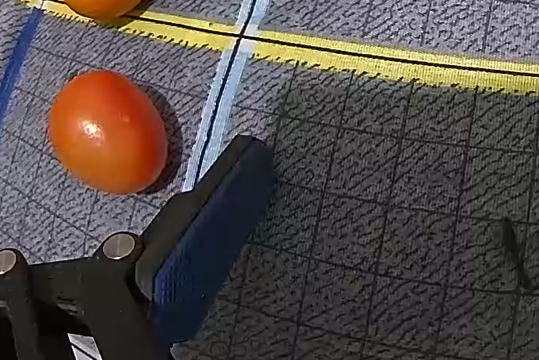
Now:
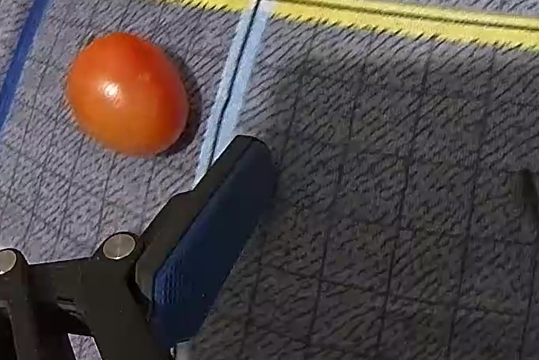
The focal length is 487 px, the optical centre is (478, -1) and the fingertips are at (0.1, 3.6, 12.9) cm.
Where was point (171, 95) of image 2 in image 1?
[151, 134]
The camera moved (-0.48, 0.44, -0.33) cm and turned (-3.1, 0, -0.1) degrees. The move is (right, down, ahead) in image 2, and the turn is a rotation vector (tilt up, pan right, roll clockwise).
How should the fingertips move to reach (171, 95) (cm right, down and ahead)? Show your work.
Same point in image 1: (151, 134)
Lens distortion: too large to triangulate
Depth by eye ≈ 10.1 cm
Right of the camera ≈ -7.6 cm
Down from the camera ≈ 2.4 cm
From the fingertips = (right, down, depth) - fingertips = (-7.6, 2.4, 10.1) - (0.1, 3.6, 12.9) = (-7.7, -1.2, -2.8) cm
Between the fingers? no
